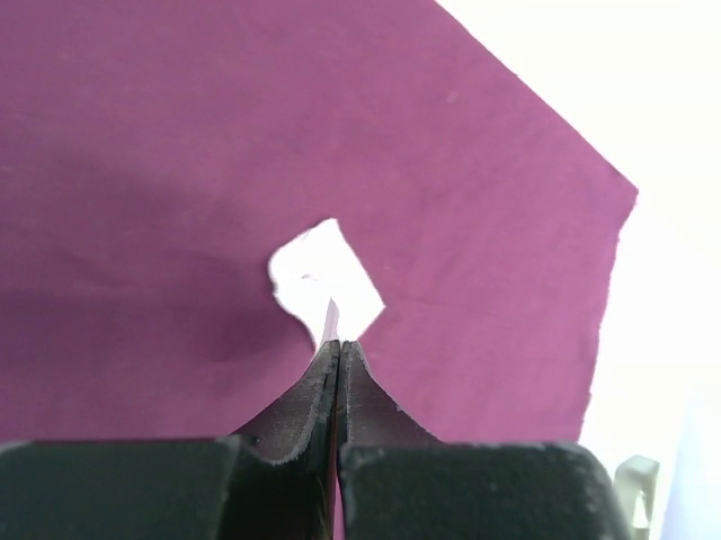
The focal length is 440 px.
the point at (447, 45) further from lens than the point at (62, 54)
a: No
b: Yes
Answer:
b
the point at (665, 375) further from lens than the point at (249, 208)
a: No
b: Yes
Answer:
b
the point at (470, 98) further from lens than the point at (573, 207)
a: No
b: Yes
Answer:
a
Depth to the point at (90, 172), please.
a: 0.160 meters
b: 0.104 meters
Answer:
a
